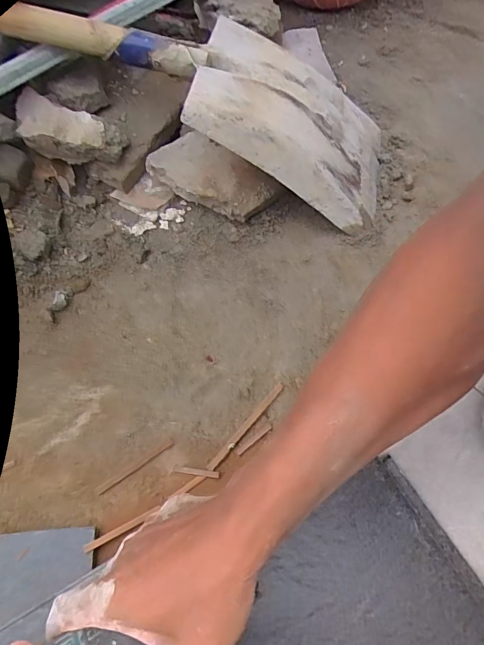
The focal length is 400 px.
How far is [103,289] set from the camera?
1.784ft

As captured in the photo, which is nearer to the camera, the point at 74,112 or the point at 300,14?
the point at 74,112

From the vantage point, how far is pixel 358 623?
32.4 cm

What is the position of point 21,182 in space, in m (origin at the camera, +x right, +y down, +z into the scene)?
(-0.322, -0.205, 0.585)

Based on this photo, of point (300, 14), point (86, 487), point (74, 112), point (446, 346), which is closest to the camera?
point (446, 346)

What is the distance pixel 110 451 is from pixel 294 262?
333 mm

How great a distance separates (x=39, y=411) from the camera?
0.483m

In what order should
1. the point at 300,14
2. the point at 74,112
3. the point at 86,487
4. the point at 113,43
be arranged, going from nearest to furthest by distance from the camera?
the point at 86,487 < the point at 113,43 < the point at 74,112 < the point at 300,14

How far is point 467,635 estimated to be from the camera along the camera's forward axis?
1.038ft

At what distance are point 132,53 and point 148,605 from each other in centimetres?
57.3

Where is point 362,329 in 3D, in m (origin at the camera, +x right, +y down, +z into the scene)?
(0.069, 0.004, 0.231)

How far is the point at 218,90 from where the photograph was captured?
0.478 meters

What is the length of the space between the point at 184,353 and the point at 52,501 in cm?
21.7

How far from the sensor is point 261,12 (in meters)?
0.631

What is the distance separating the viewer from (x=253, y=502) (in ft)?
0.729

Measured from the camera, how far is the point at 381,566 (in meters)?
0.341

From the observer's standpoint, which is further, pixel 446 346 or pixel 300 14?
pixel 300 14

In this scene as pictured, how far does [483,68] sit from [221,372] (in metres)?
0.739

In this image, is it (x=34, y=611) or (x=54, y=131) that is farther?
(x=54, y=131)

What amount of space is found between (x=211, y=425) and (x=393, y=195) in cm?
42.6

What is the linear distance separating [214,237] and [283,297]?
0.140 metres

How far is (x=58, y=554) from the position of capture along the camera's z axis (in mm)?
408

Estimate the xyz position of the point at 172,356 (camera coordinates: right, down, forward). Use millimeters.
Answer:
(-88, 42, 505)
